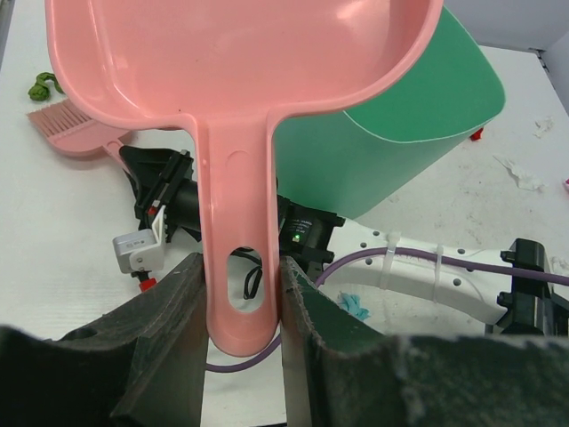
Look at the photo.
I need the actual distance from point (444, 221) to the pink dustpan located at (237, 63), not the on-screen one.
Answer: 0.578 m
What distance separates the olive green scrap located at (42, 85) from the camera?
Answer: 0.519 m
Roughly how far is the pink brush located at (72, 128) from point (56, 190) in the actual scene?
Answer: 0.086 m
Could you check which is nearer to the camera, point (544, 23) or the pink brush located at (72, 128)?
Answer: The pink brush located at (72, 128)
Where along the depth axis is the tall green bin located at (389, 116), counting from the camera?
Answer: 0.540 m
Say which is nearer to the lens: point (164, 306) or the pink dustpan located at (237, 63).
Answer: Point (164, 306)
I'd like the distance from the camera to point (230, 130).
Answer: 0.131 m
Guess how far point (20, 36) is from the lens.
Answer: 0.567 m
